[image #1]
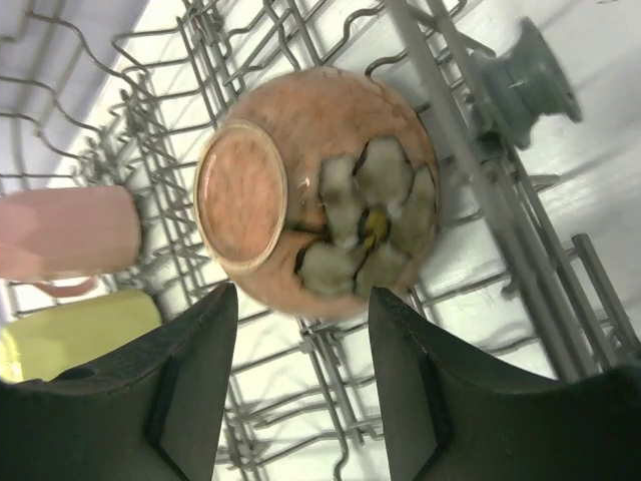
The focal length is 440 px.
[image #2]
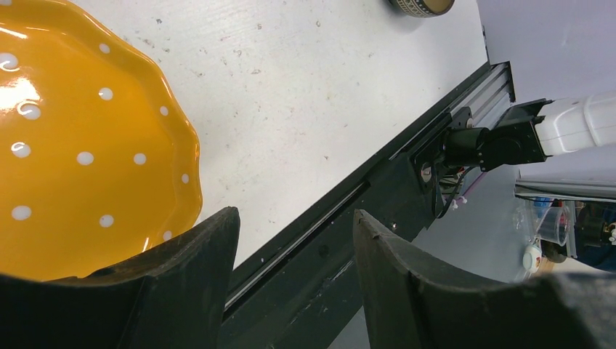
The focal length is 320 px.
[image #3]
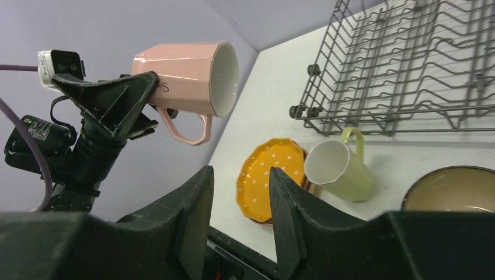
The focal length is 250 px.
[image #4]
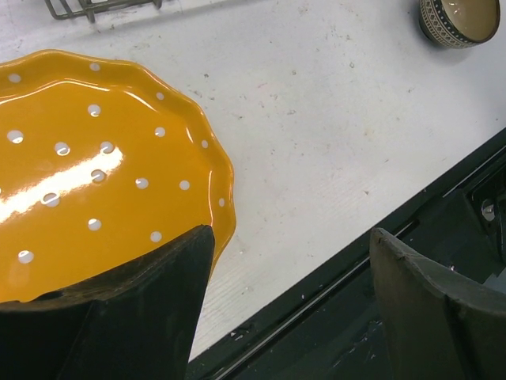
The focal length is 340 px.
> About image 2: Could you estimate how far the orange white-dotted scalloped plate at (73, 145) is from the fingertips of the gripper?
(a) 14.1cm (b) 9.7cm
a
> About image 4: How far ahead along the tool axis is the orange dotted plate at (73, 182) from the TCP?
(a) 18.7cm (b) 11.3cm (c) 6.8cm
c
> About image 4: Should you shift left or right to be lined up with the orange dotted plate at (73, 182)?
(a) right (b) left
b
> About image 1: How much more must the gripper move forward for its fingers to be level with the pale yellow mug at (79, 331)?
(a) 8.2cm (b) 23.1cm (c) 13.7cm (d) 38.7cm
a
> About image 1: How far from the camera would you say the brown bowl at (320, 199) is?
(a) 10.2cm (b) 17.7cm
b
